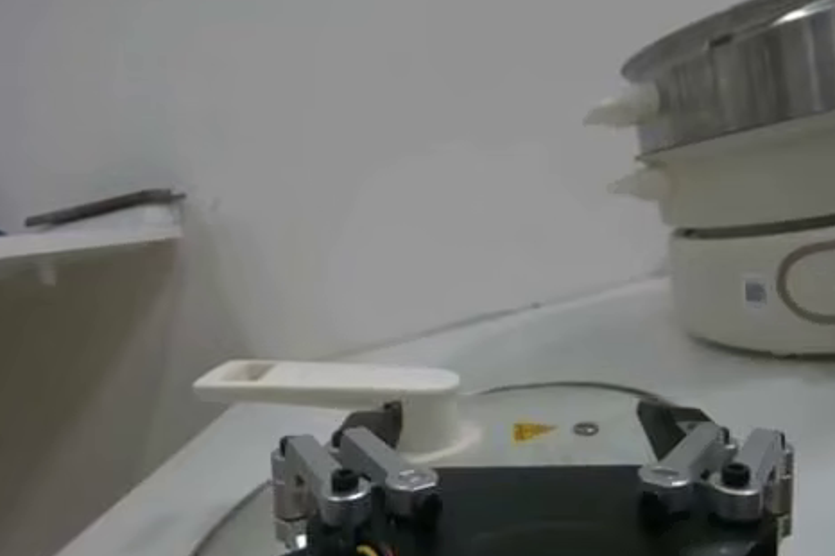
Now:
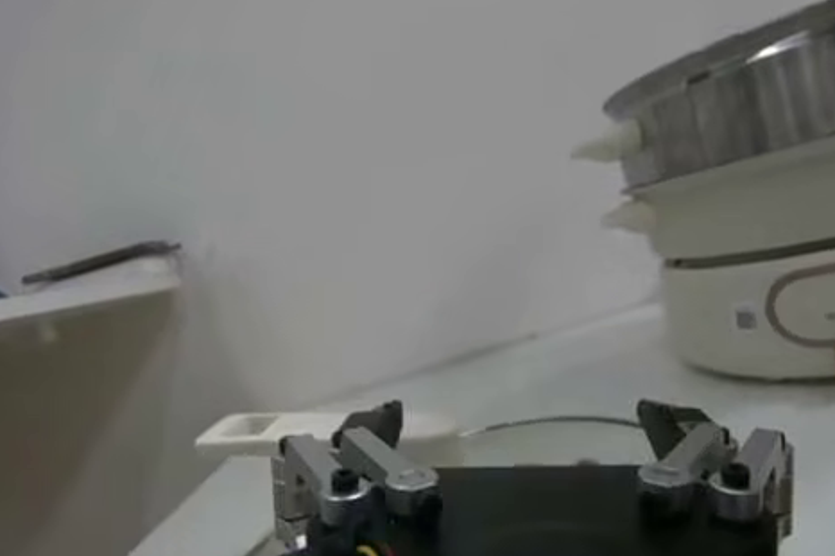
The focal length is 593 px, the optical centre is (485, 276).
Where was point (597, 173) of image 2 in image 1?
[610, 139]
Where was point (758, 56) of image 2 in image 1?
[786, 19]
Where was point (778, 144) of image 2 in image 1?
[802, 112]
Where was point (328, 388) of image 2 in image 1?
[328, 346]
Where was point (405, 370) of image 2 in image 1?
[407, 333]
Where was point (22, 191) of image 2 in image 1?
[26, 132]
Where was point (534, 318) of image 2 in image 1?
[538, 286]
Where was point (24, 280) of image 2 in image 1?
[27, 222]
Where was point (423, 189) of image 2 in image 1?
[432, 150]
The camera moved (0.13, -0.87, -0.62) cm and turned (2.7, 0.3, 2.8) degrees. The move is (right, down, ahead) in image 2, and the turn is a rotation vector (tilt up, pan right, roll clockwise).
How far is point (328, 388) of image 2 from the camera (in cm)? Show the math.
In image 1: (328, 346)
Lens distortion: small
Without the rotation = (328, 346) rotated by (-2.7, -0.3, -2.8) degrees = (328, 382)
Parallax in y = 382 - 388 = -6 px, too small to triangulate
Depth ≈ 76.6 cm
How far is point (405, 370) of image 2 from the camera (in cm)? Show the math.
In image 1: (407, 333)
Lens distortion: small
Without the rotation = (407, 333) rotated by (-2.7, -0.3, -2.8) degrees = (407, 365)
Parallax in y = 365 - 370 = -5 px, too small to triangulate
Depth ≈ 76.8 cm
